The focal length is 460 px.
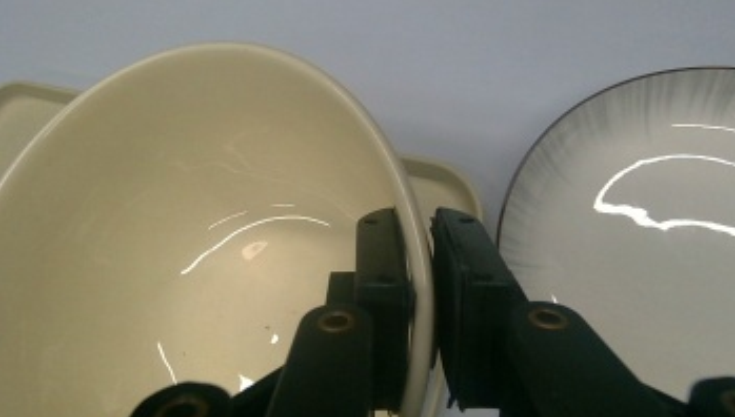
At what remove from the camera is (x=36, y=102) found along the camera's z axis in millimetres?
347

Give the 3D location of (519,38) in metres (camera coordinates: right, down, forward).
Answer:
(0.089, -0.100, 0.268)

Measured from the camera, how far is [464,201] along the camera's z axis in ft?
0.796

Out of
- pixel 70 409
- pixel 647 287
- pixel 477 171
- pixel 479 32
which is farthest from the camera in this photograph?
pixel 479 32

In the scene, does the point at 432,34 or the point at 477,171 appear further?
the point at 432,34

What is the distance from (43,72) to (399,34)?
0.281 meters

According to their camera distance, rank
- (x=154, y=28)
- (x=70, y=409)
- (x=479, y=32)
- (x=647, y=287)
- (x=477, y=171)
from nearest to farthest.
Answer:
(x=70, y=409)
(x=647, y=287)
(x=477, y=171)
(x=479, y=32)
(x=154, y=28)

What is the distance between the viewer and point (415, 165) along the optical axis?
250 millimetres

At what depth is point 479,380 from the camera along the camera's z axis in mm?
72

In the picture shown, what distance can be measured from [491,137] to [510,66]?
46 millimetres

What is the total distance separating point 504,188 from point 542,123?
0.043 metres

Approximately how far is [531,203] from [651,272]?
6.6cm

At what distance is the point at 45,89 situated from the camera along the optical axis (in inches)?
13.22

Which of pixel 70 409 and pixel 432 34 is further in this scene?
pixel 432 34

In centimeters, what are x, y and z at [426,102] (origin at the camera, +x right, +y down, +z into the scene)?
(3.5, -6.3, 27.2)

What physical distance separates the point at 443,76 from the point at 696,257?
16.2 centimetres

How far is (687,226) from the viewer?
215 millimetres

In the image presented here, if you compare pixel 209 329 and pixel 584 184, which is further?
pixel 584 184

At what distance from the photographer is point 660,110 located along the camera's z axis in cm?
21.7

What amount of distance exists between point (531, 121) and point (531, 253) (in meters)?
0.080

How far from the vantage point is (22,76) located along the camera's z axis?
365 millimetres

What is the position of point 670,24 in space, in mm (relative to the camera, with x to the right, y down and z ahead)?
(167, -101, 248)

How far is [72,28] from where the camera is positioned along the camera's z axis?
366 millimetres
